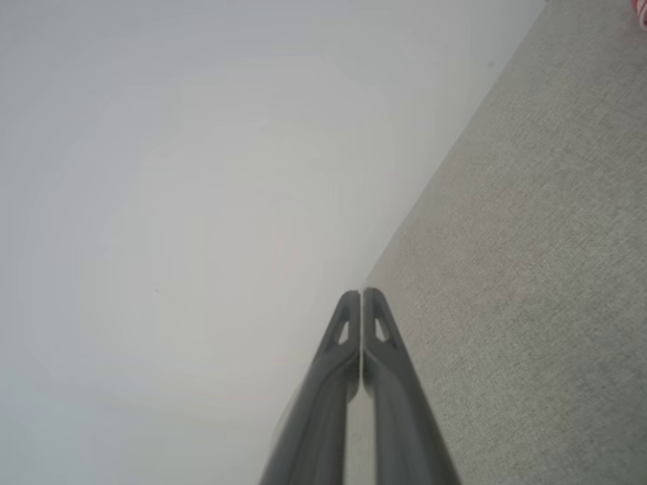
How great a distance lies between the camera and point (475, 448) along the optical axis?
7.53 inches

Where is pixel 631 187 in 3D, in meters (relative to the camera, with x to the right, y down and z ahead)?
(0.159, -0.028, 0.153)

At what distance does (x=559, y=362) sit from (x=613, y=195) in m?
0.094

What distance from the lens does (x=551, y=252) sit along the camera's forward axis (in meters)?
0.187

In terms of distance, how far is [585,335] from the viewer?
15.1 cm

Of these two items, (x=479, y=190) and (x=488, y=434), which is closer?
(x=488, y=434)

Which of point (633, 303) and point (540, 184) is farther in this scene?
point (540, 184)

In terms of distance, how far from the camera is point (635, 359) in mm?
128

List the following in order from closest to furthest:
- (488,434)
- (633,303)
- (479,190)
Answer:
(633,303), (488,434), (479,190)

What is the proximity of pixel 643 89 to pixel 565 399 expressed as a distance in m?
0.179

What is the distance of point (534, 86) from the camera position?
0.907 feet

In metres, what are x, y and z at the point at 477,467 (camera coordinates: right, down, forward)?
(0.091, 0.134, 0.186)

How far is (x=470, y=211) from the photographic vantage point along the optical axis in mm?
291

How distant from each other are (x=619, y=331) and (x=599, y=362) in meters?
0.017

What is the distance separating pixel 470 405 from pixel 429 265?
143mm

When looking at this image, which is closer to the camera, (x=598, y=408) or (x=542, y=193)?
(x=598, y=408)

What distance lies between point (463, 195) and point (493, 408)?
0.196 meters

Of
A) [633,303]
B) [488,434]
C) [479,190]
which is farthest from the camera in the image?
[479,190]

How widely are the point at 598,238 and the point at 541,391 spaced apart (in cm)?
8.7

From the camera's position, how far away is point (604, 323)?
0.471 ft

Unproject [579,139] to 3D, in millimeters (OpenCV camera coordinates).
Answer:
(168, -68, 199)

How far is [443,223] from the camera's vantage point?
33.2 cm

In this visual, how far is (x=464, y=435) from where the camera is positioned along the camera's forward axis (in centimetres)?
20.3
